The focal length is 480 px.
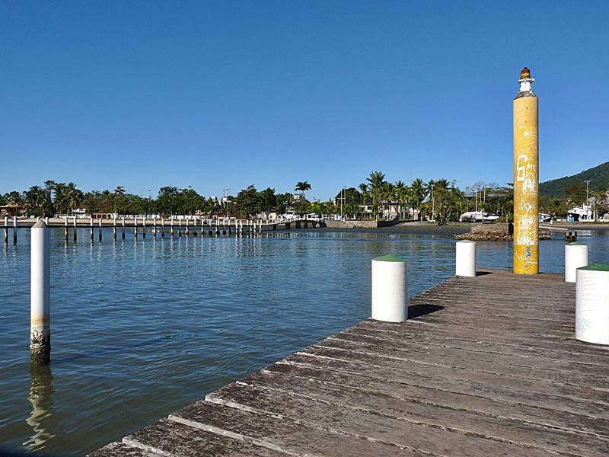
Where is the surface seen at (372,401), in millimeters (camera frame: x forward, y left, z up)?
(3852, -551, -1393)

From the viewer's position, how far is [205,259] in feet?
114

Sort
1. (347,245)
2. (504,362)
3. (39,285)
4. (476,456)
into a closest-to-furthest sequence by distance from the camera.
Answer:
1. (476,456)
2. (504,362)
3. (39,285)
4. (347,245)

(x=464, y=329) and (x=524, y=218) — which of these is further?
(x=524, y=218)

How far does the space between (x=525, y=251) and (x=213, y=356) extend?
27.0ft

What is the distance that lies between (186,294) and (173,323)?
5.39m

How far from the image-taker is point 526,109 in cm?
1177

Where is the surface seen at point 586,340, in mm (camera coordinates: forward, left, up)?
(5656, -3347, -1323)

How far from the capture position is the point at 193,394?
7.44 metres

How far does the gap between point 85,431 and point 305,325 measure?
6.91 m

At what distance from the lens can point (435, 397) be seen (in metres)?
3.91

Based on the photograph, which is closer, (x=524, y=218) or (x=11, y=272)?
(x=524, y=218)

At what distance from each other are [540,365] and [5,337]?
11.1m

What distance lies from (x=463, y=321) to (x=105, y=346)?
293 inches

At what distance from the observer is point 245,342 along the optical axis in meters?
10.6

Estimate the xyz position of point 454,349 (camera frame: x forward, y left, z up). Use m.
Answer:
(5.43, -1.70, -1.37)

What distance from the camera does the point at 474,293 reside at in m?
9.45

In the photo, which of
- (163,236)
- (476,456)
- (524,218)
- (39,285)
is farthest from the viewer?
(163,236)

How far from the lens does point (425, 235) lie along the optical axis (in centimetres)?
7925

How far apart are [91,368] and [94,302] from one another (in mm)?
8054

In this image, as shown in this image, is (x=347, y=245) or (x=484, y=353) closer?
(x=484, y=353)

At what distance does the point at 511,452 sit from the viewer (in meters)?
3.00

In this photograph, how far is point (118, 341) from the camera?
35.2 feet
